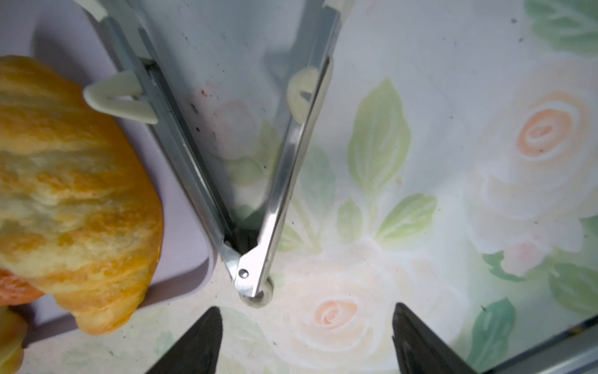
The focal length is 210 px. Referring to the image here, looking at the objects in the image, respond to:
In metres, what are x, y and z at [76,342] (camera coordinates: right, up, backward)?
(-0.198, -0.118, -0.182)

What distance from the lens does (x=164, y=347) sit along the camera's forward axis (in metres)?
0.175

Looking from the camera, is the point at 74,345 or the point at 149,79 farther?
the point at 74,345

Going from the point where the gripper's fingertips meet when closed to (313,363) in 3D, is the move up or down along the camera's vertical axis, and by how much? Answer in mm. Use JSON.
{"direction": "down", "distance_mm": 72}

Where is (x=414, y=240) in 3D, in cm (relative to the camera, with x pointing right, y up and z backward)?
(6.6, -2.5, -12.7)

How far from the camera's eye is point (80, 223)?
95 millimetres

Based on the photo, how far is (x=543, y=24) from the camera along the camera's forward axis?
0.091 meters

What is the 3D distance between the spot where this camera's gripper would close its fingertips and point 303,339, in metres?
0.082

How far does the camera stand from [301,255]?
13.7 centimetres

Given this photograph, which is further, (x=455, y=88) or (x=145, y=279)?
(x=145, y=279)

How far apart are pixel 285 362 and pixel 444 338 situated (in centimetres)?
11.9

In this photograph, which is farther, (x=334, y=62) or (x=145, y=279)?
(x=145, y=279)

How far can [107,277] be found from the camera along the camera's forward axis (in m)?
0.110

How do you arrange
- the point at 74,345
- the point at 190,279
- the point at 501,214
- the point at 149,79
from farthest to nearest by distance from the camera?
the point at 74,345 → the point at 190,279 → the point at 501,214 → the point at 149,79

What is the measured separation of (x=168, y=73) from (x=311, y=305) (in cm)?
15.7

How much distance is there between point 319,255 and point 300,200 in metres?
0.036

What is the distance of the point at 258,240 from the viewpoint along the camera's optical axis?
0.115m

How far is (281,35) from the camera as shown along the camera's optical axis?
100 millimetres

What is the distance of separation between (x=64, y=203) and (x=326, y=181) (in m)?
0.123

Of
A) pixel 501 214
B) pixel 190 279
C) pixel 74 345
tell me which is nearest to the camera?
pixel 501 214

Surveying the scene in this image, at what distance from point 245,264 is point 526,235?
16.1 centimetres

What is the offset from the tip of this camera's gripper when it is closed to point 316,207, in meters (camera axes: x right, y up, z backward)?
(0.009, 0.044, -0.031)

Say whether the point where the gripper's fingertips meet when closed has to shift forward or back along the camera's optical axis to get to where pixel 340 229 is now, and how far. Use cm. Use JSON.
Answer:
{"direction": "forward", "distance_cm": 3.4}

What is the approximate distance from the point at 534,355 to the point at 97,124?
1.004 ft

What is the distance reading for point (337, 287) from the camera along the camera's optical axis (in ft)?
0.465

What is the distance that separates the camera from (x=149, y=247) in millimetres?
124

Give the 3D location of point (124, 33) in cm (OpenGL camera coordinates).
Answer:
(-7.7, 6.5, -9.0)
